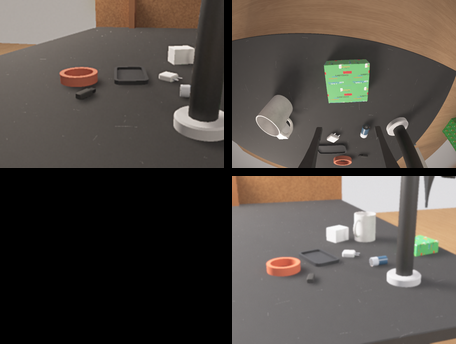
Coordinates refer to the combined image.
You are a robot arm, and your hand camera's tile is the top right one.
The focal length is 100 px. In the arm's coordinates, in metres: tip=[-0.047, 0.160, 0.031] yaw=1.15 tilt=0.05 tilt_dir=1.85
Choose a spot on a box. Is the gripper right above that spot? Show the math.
Box: at (347, 80)
Spot straight below the gripper: (345, 88)
Error right in the picture ≈ 0.004 m
Error up in the picture ≈ 0.018 m
Picture right, in the arm's axes = (cos(yaw), sin(yaw)) = (cos(1.15), sin(1.15)) = (0.408, 0.913)
Picture up, in the arm's axes = (-sin(yaw), cos(yaw)) = (-0.913, 0.408)
Move = error right · picture right + error up · picture up = 0.004 · (0.408, 0.913) + 0.018 · (-0.913, 0.408) = (-0.015, 0.011) m
Goal = tip + move = (-0.047, 0.160) + (-0.015, 0.011) = (-0.062, 0.171) m
Length of the move = √((-0.015)² + 0.011²) = 0.019 m
Lined up (within 0.02 m)? 0.019 < 0.02, so yes
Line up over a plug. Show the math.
Plug: at (333, 137)
Spot straight below the gripper: (345, 88)
Error right in the picture ≈ -0.051 m
Error up in the picture ≈ -0.219 m
Picture right, in the arm's axes = (cos(yaw), sin(yaw)) = (cos(1.15), sin(1.15)) = (0.408, 0.913)
Picture up, in the arm's axes = (-sin(yaw), cos(yaw)) = (-0.913, 0.408)
Move = error right · picture right + error up · picture up = -0.051 · (0.408, 0.913) + (-0.219) · (-0.913, 0.408) = (0.179, -0.136) m
Goal = tip + move = (-0.047, 0.160) + (0.179, -0.136) = (0.132, 0.024) m
Length of the move = √(0.179² + (-0.136)²) = 0.225 m
Lined up already (within 0.02 m)? 0.225 ≥ 0.02, so no
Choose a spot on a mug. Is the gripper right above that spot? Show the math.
Mug: at (276, 115)
Spot straight below the gripper: (345, 88)
Error right in the picture ≈ -0.183 m
Error up in the picture ≈ -0.054 m
Picture right, in the arm's axes = (cos(yaw), sin(yaw)) = (cos(1.15), sin(1.15)) = (0.408, 0.913)
Picture up, in the arm's axes = (-sin(yaw), cos(yaw)) = (-0.913, 0.408)
Move = error right · picture right + error up · picture up = -0.183 · (0.408, 0.913) + (-0.054) · (-0.913, 0.408) = (-0.025, -0.189) m
Goal = tip + move = (-0.047, 0.160) + (-0.025, -0.189) = (-0.072, -0.029) m
Length of the move = √((-0.025)² + (-0.189)²) = 0.191 m
Lined up (within 0.02 m)? 0.191 ≥ 0.02, so no
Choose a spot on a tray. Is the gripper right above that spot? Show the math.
Tray: at (332, 149)
Spot straight below the gripper: (345, 88)
Error right in the picture ≈ -0.070 m
Error up in the picture ≈ -0.334 m
Picture right, in the arm's axes = (cos(yaw), sin(yaw)) = (cos(1.15), sin(1.15)) = (0.408, 0.913)
Picture up, in the arm's axes = (-sin(yaw), cos(yaw)) = (-0.913, 0.408)
Move = error right · picture right + error up · picture up = -0.070 · (0.408, 0.913) + (-0.334) · (-0.913, 0.408) = (0.276, -0.200) m
Goal = tip + move = (-0.047, 0.160) + (0.276, -0.200) = (0.229, -0.040) m
Length of the move = √(0.276² + (-0.200)²) = 0.341 m
Lined up (within 0.02 m)? 0.341 ≥ 0.02, so no
